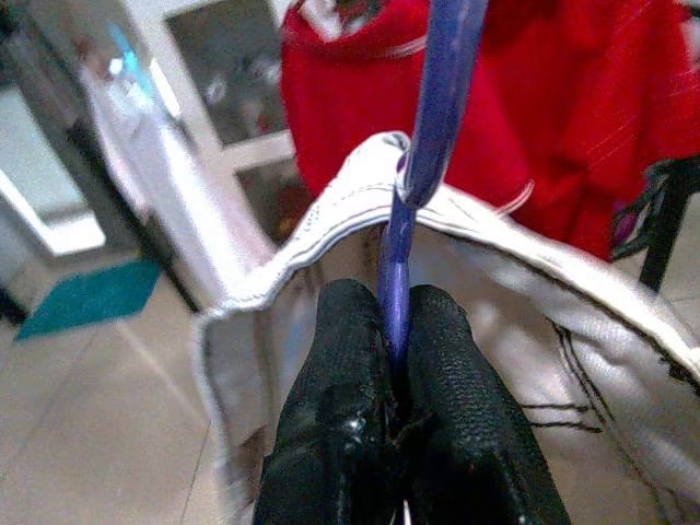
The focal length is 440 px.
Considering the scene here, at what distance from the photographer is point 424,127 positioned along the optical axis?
0.064 metres

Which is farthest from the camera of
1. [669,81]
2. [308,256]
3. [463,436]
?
[669,81]

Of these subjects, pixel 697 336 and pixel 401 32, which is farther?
pixel 697 336

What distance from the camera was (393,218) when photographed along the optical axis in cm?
8.2

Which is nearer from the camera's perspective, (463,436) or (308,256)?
(463,436)

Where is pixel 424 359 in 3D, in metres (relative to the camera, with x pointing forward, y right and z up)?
(0.068, 0.012, -0.016)

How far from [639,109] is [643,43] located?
5.8 cm

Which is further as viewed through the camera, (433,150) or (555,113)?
(555,113)

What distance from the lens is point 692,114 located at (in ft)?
1.298

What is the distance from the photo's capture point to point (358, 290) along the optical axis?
0.084 meters

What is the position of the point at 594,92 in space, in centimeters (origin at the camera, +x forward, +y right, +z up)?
(42.8, 23.7, 16.0)

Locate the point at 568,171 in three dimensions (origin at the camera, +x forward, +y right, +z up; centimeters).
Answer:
(48.3, 23.9, 9.4)

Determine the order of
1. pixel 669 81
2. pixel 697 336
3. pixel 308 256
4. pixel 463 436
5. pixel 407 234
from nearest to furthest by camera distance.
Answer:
1. pixel 463 436
2. pixel 407 234
3. pixel 308 256
4. pixel 669 81
5. pixel 697 336

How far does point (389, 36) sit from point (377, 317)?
47.3 cm

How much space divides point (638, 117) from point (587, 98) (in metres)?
0.049

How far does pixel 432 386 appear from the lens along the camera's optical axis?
0.208ft

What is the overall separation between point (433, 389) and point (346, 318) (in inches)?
0.76

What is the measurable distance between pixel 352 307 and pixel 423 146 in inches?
1.19

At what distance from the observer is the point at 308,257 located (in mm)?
120

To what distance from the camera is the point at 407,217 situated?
8.0 cm

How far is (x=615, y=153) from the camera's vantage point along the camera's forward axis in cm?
44.2

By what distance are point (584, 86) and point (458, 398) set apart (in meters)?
0.472

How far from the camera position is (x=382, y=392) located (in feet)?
0.201
